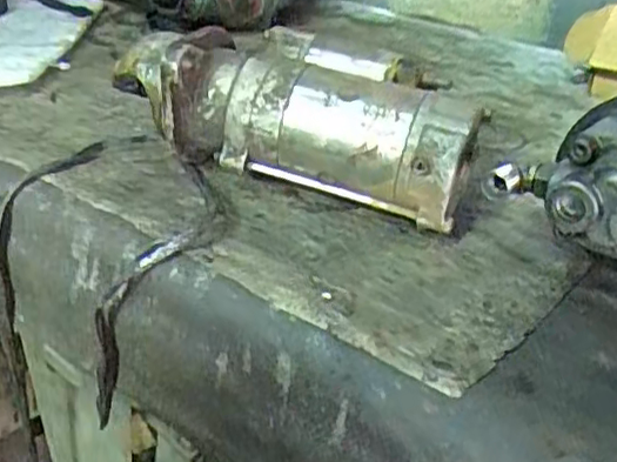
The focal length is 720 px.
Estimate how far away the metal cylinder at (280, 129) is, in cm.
50.7
